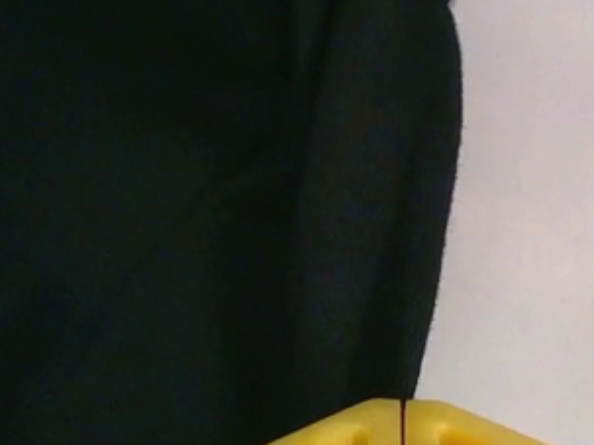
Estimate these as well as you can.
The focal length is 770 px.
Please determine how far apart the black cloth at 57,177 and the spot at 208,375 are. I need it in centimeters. approximately 6.4 cm
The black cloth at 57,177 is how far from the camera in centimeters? approximately 18.6 cm
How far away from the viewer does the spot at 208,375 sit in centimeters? approximately 15.5 cm
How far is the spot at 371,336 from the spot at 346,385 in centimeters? approximately 0.9 cm
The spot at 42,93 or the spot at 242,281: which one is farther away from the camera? the spot at 42,93
